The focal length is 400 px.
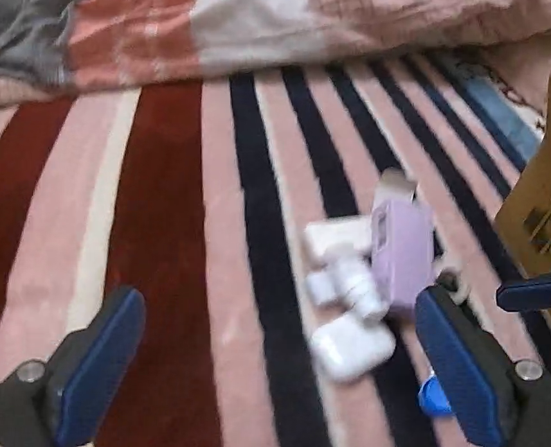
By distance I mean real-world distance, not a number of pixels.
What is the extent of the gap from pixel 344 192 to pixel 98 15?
0.347 m

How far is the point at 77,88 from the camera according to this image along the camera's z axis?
399 mm

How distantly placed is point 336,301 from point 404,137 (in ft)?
0.788

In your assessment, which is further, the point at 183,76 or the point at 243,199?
the point at 183,76

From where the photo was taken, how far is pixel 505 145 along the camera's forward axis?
452 mm

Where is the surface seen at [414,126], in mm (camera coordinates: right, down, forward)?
(168, -114, 445)

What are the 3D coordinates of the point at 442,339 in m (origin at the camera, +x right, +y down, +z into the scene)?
(0.042, 0.031, 0.092)

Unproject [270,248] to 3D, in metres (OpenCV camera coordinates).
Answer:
(-0.003, 0.019, 0.299)

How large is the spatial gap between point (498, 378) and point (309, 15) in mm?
481

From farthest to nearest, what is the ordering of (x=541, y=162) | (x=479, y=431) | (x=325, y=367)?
(x=541, y=162), (x=325, y=367), (x=479, y=431)

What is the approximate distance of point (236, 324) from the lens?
0.828 feet

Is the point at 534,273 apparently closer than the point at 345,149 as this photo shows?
Yes

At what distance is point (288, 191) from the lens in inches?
13.57

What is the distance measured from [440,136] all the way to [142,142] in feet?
1.117

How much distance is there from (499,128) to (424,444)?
0.441m

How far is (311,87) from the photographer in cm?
48.0

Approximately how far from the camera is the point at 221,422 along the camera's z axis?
8.13 inches

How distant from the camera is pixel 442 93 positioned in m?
0.522

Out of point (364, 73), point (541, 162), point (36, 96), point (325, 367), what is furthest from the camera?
point (364, 73)

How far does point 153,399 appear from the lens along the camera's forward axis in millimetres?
208

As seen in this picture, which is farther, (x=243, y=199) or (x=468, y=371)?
(x=243, y=199)

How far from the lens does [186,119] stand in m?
0.396

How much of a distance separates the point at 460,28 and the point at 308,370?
567 mm
